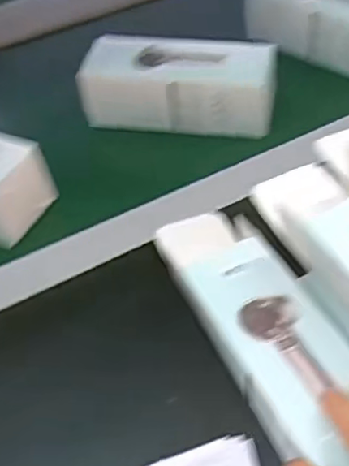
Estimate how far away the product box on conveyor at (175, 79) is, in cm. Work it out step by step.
Opposite edges: (76, 81), (276, 92)
Physical size ≈ 18.3 cm
Apparent size = sqrt((276 - 76)^2 + (92 - 81)^2) = 200 px
Focal length ≈ 600 px
Depth = focal length * physical size / apparent size = 600 * 18.3 / 200 = 54.9 cm
